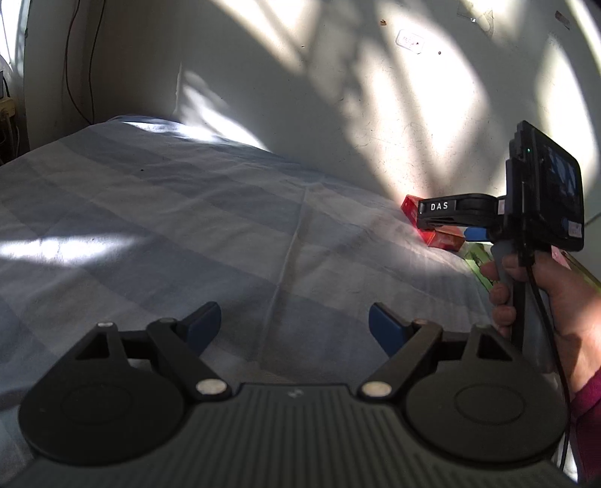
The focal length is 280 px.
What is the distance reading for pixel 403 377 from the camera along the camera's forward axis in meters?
0.06

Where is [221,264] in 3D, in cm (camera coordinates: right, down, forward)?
(-5.1, 1.6, 19.6)

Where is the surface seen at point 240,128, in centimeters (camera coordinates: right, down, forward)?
(-7.9, -16.8, 38.8)

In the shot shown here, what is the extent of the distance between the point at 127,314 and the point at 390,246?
241 millimetres

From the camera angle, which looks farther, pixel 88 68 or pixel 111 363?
pixel 88 68

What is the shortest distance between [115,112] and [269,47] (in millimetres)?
322

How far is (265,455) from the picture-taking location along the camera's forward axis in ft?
0.13

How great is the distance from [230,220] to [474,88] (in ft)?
1.10

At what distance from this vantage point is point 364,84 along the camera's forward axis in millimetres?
307

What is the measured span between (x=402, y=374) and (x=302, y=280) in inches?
5.65

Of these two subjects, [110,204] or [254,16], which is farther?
[254,16]

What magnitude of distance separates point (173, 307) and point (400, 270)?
0.20m

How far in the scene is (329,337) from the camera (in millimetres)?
172

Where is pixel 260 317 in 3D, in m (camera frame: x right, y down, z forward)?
(-0.020, 0.047, 0.170)

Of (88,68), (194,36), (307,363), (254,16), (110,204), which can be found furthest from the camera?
(88,68)

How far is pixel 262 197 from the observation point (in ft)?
0.93

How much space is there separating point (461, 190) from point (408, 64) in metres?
0.19

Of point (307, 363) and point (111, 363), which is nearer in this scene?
point (111, 363)

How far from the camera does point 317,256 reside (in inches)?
9.12

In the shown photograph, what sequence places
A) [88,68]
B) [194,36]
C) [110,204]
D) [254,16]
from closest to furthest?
1. [110,204]
2. [254,16]
3. [194,36]
4. [88,68]

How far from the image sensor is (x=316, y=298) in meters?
0.20

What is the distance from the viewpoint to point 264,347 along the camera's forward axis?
0.509 ft

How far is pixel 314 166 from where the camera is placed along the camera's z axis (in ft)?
1.29
